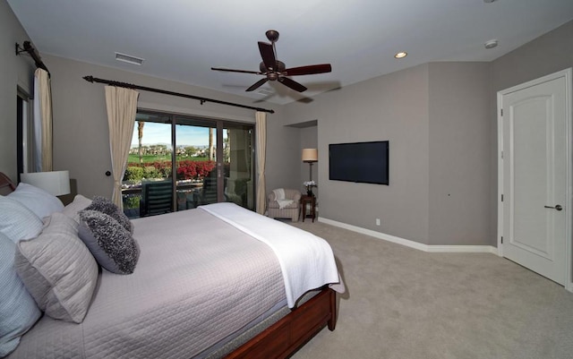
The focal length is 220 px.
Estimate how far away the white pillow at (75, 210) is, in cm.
185.5
